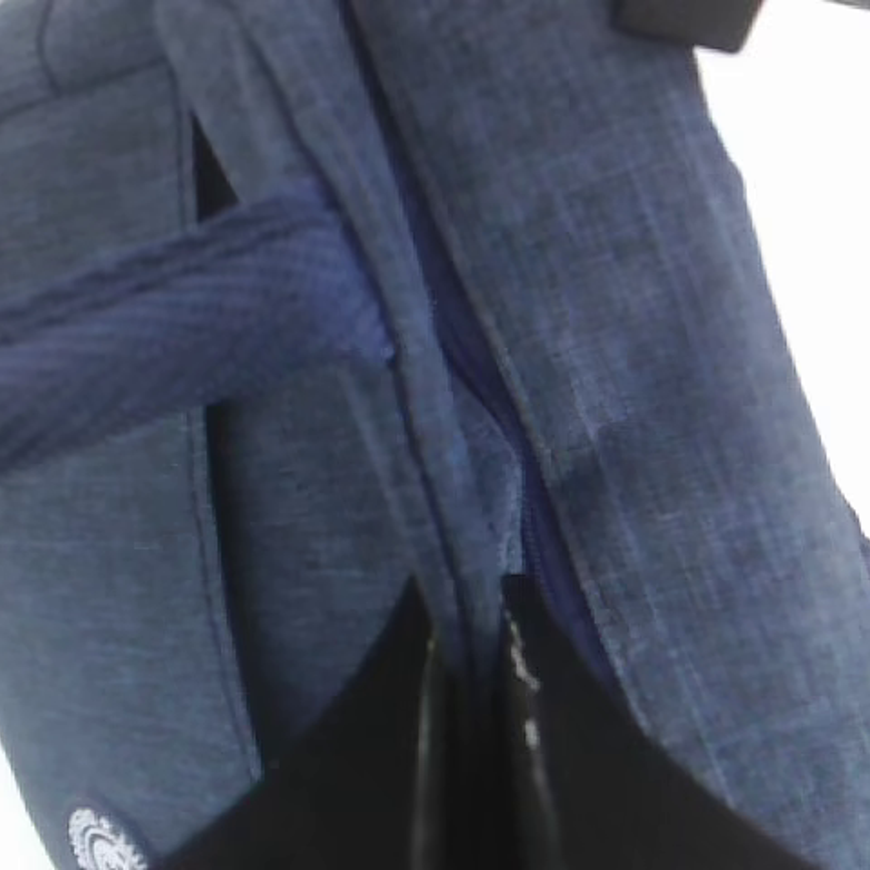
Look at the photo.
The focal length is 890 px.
How far should you strafe to line up with the white logo at (106, 836)?
=> Left: 6.3 cm.
Robot self-check: advance 0.79 cm in gripper direction; still short of the white logo at (106, 836)? Yes or no?
=> Yes.
To line the tool tip up with the white logo at (106, 836), do you move up or down in the image?
=> Down.
